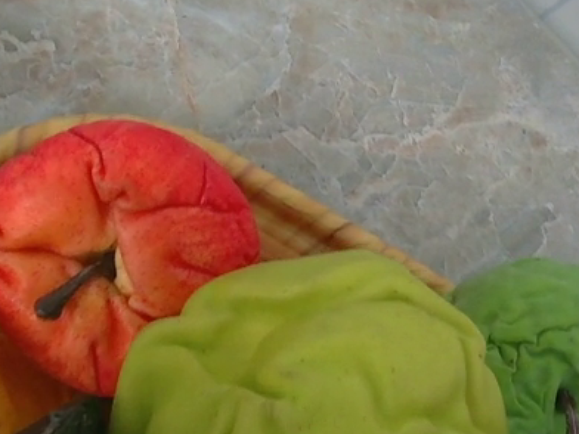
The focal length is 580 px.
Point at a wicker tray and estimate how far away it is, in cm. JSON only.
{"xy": [287, 202], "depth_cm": 17.3}
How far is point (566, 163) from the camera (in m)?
0.247
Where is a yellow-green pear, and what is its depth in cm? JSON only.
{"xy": [319, 433], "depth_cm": 7.3}
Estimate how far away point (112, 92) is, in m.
0.187
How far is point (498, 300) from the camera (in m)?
0.138
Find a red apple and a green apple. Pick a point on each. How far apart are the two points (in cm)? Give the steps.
Red apple: pixel (104, 242), depth: about 11.1 cm
Green apple: pixel (570, 359), depth: about 12.6 cm
Difference in the image plane: about 10.0 cm
Depth difference = 12.6 - 11.1 = 1.5 cm
Straight-line distance = sqrt(difference in the image plane^2 + depth difference^2) = sqrt(10.0^2 + 1.5^2) = 10.1 cm
